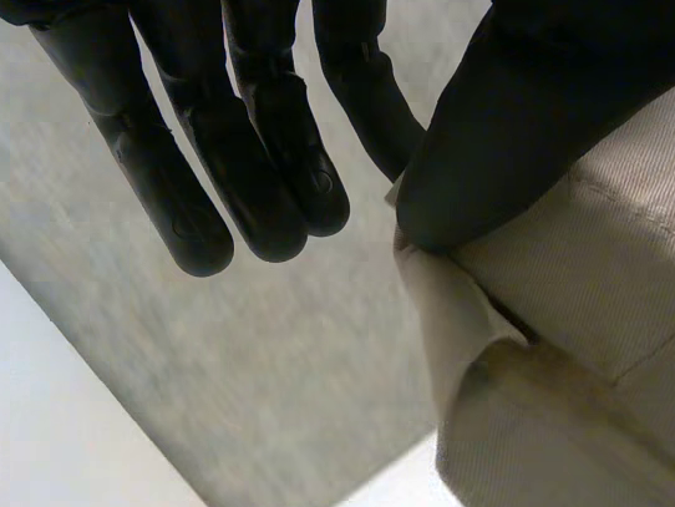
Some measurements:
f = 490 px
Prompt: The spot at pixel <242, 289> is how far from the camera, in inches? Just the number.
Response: 26.7

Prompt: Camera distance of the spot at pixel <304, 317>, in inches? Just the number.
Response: 27.0

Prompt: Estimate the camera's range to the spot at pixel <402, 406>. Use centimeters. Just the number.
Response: 70.1

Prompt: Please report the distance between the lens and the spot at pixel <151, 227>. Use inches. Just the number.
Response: 26.2

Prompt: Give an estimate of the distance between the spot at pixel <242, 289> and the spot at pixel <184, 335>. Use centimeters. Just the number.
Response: 10.4

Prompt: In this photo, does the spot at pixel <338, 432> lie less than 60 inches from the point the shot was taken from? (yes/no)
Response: yes

